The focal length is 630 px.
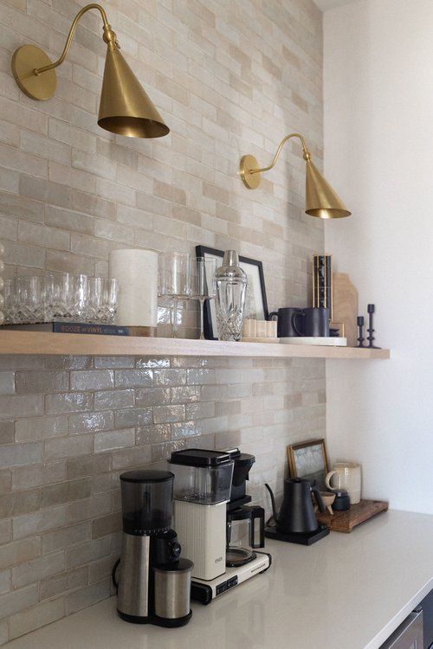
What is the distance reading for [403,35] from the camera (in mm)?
2846

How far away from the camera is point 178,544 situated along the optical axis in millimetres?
1611

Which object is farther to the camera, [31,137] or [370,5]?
[370,5]

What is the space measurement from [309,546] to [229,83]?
5.63ft

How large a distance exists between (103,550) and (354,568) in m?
0.84

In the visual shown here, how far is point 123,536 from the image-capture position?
164cm

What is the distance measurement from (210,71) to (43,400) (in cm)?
134

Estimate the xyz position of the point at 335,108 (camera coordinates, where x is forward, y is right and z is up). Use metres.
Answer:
(3.03, 0.57, 1.04)

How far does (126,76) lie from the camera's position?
1478 mm

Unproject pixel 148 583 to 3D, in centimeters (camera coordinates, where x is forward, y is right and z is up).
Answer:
(159, -17, -66)

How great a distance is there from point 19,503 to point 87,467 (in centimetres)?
22

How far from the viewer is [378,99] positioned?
291 cm

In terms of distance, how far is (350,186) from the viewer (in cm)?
297

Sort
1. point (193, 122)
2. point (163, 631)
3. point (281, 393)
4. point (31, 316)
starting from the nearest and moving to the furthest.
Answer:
point (31, 316)
point (163, 631)
point (193, 122)
point (281, 393)

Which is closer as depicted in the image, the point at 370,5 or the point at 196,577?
the point at 196,577

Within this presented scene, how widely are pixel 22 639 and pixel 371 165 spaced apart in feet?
7.79

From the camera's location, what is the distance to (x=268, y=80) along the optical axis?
2.60 metres

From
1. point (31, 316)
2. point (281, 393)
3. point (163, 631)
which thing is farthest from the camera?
point (281, 393)

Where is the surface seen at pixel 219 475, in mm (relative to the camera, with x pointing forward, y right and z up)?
(1811, 9, -436)

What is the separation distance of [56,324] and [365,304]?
6.43 ft

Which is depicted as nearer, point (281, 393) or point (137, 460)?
point (137, 460)

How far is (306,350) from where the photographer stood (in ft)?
7.04

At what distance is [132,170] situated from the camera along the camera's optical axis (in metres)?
1.84
